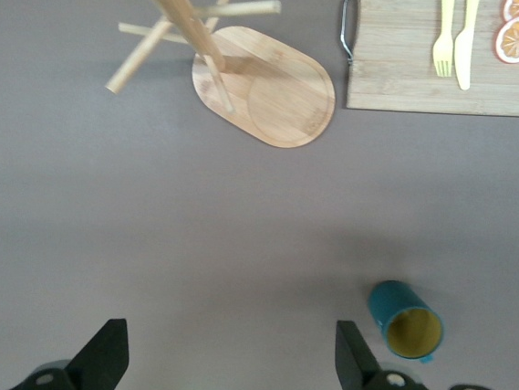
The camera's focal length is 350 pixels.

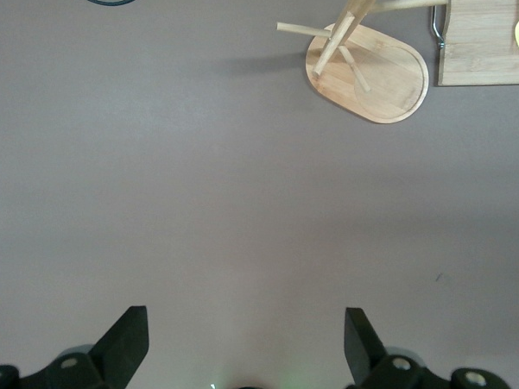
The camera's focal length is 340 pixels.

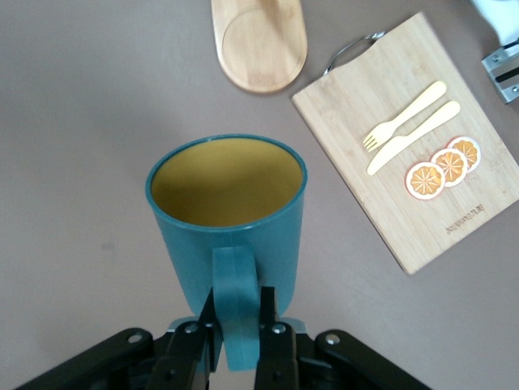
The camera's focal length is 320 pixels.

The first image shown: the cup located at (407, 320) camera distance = 56.0 centimetres
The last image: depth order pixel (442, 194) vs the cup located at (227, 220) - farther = pixel (442, 194)
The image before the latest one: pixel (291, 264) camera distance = 65.3 centimetres
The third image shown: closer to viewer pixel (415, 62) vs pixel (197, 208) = pixel (197, 208)
